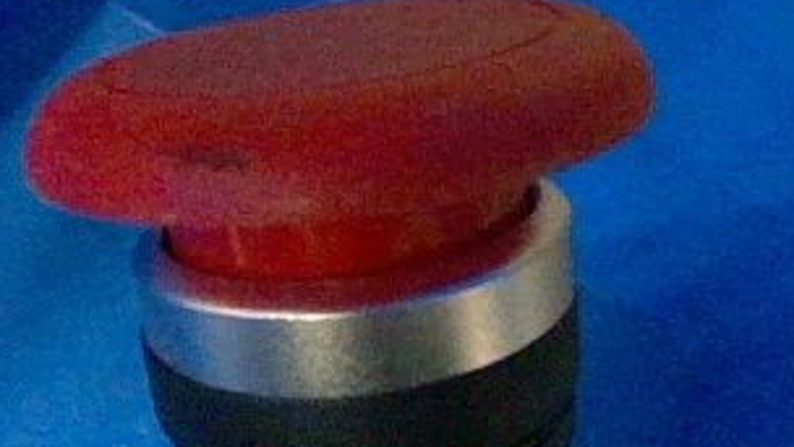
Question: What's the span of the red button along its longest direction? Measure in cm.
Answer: 4.5

